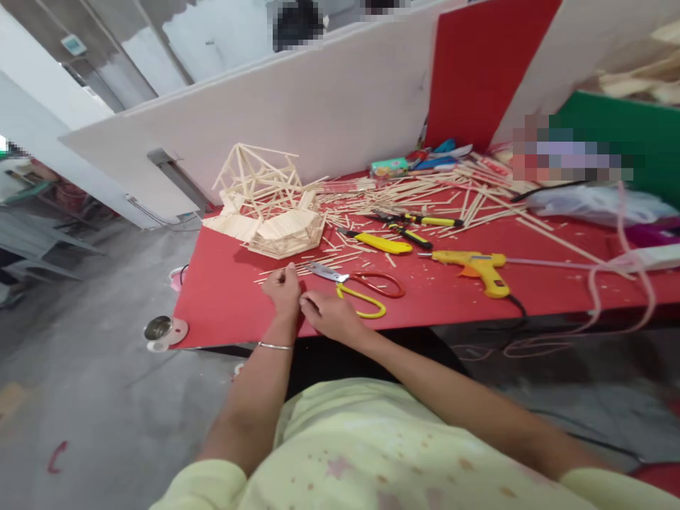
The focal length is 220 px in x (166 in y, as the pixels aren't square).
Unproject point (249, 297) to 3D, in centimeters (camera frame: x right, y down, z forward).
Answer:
(-21.2, 13.5, 49.5)

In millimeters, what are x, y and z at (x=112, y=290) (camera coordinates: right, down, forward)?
(-1766, 373, 1359)

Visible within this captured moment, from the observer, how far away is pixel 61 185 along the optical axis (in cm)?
184.3

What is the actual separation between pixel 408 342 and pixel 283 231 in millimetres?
492

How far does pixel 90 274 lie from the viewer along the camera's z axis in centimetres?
150.7

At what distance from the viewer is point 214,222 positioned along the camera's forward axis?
426 millimetres

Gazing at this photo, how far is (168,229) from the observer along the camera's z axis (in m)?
1.988

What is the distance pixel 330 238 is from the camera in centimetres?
56.9

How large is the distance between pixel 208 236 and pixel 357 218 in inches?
16.84

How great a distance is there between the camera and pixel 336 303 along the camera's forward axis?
36.8 centimetres

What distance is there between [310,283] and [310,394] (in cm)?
26.1

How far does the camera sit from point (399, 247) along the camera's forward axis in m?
0.515

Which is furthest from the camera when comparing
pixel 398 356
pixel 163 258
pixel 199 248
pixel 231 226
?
pixel 163 258

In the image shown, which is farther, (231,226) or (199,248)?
(199,248)

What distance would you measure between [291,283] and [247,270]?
0.671 ft

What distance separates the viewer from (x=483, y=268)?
1.512 feet

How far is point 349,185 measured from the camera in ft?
2.251

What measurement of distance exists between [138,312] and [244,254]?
1.308m

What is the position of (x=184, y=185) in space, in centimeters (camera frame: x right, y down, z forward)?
(-48.1, -29.4, 60.1)

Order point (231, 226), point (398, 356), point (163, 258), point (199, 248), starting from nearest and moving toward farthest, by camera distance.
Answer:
point (398, 356) < point (231, 226) < point (199, 248) < point (163, 258)

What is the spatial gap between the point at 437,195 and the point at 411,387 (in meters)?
0.546

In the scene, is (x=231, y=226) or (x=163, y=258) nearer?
(x=231, y=226)
